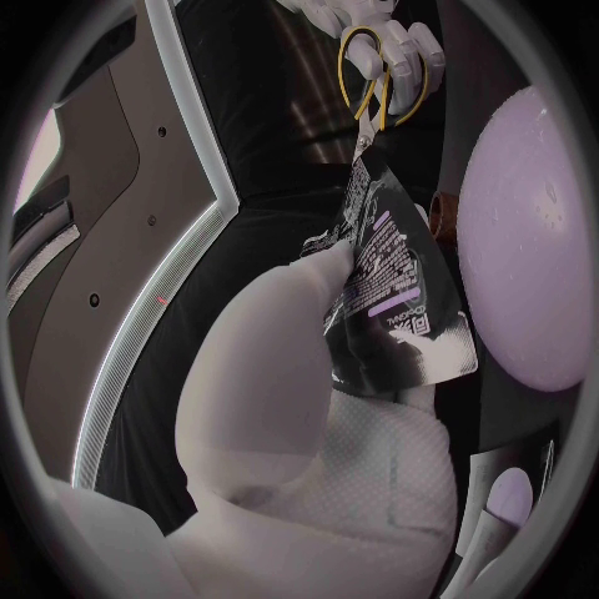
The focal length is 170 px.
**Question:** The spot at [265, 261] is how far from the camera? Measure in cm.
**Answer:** 103.1

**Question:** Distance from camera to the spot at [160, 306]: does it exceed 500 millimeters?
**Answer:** Yep.

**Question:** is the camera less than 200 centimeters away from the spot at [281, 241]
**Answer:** Yep.

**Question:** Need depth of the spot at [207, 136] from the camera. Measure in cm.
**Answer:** 105.0

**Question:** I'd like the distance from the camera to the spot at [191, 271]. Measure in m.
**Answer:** 1.282

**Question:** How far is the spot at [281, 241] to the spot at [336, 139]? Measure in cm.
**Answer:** 65.8

